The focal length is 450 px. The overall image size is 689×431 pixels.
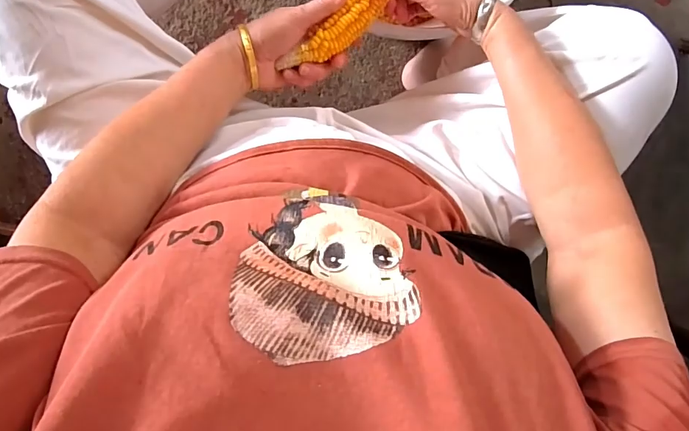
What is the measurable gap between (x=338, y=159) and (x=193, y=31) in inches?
23.15

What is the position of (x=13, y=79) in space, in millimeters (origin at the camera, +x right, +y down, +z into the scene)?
(-309, -128, 328)

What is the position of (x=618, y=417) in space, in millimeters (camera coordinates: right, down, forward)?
(152, 110, 197)

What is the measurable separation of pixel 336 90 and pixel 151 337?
2.297 feet

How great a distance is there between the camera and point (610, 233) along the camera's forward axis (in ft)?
1.008

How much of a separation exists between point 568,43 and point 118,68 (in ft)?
1.400

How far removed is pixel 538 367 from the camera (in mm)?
199

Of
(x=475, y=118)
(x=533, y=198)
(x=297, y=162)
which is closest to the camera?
(x=297, y=162)

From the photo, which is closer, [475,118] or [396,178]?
[396,178]

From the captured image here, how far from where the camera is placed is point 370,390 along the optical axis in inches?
7.11

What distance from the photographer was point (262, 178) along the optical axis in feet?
1.007

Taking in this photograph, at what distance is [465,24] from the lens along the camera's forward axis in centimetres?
37.3

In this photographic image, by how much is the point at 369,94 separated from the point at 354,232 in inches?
24.14

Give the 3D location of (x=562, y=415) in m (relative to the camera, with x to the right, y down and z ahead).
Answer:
(0.104, 0.094, 0.182)

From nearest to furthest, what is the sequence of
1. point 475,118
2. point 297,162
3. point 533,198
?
point 297,162
point 533,198
point 475,118

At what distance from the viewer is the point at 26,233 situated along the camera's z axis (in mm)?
248

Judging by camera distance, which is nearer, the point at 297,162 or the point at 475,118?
the point at 297,162

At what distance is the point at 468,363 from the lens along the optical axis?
0.188m

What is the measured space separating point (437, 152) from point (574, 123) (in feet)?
0.438

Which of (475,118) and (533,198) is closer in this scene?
(533,198)

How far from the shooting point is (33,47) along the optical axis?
0.320 meters

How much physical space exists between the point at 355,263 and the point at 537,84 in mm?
242

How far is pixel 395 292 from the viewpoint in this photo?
0.712 feet
